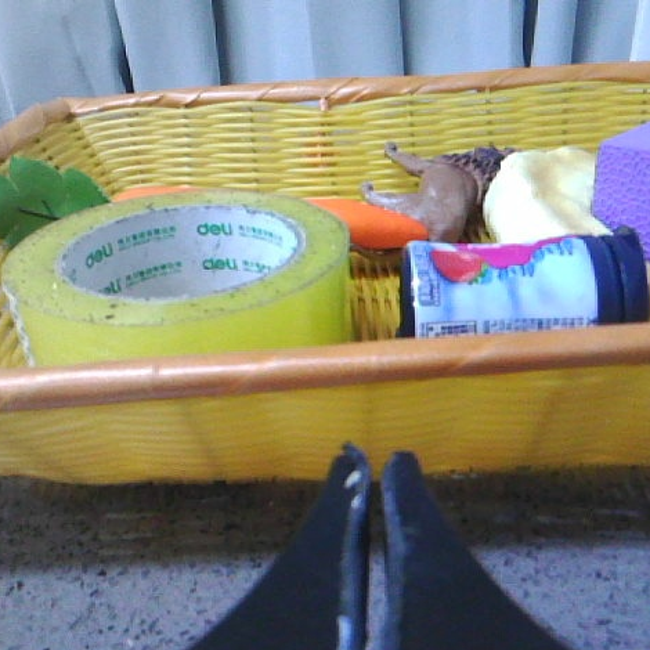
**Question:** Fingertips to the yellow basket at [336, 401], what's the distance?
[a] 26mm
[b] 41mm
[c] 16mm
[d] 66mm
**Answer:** b

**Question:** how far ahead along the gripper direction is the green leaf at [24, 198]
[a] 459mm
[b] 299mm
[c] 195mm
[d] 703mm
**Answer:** c

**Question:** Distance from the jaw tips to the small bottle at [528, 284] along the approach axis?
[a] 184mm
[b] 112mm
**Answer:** b

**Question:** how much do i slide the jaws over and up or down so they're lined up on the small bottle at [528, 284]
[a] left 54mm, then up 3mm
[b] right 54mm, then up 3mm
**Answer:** b

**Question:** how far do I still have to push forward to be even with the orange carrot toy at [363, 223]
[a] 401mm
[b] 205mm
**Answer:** b

